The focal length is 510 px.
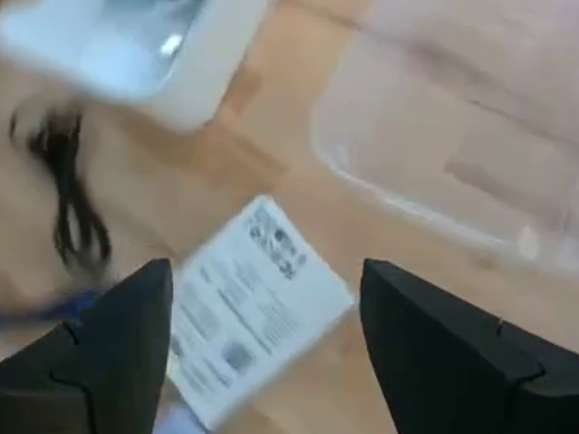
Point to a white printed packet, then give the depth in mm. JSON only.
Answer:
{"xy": [252, 308], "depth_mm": 290}

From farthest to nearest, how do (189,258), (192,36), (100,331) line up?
(189,258), (192,36), (100,331)

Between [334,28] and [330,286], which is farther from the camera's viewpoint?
[334,28]

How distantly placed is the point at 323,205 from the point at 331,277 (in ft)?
0.172

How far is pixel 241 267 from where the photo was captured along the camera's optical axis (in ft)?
0.972

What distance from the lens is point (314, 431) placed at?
296 mm

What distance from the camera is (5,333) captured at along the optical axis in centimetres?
34.1

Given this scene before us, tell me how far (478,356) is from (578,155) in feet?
0.889

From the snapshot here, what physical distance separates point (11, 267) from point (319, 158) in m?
0.239

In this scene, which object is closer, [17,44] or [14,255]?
[17,44]

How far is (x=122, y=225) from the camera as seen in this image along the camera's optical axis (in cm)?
34.5

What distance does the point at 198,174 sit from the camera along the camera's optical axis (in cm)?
34.0

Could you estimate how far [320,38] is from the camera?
1.122 feet

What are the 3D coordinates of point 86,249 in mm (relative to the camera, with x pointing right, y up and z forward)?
(-141, -22, 340)

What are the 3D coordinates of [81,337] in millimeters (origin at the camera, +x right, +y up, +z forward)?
(-28, -17, 67)

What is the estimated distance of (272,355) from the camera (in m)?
0.283

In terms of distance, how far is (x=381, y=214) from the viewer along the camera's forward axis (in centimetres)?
31.2

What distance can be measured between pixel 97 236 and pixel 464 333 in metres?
0.308
